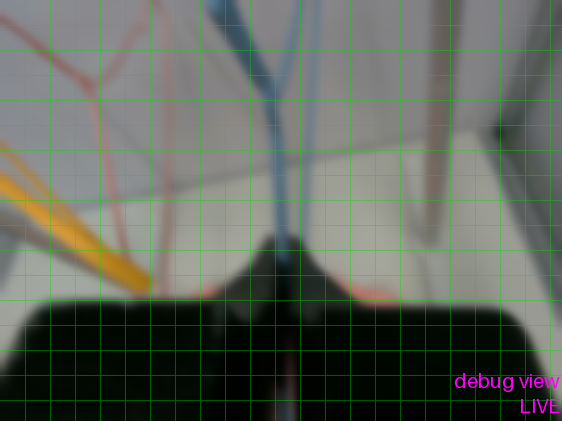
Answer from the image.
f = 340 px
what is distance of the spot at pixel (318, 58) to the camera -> Approx. 520 millimeters
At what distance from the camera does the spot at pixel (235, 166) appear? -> Approx. 723 millimeters
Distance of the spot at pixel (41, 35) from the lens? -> Approx. 463 millimeters
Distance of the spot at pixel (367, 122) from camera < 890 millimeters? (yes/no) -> Yes
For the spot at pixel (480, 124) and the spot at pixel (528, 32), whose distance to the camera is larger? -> The spot at pixel (480, 124)
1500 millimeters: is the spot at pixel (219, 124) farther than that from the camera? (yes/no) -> No
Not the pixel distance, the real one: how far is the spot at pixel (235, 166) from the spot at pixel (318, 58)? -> Approx. 288 millimeters
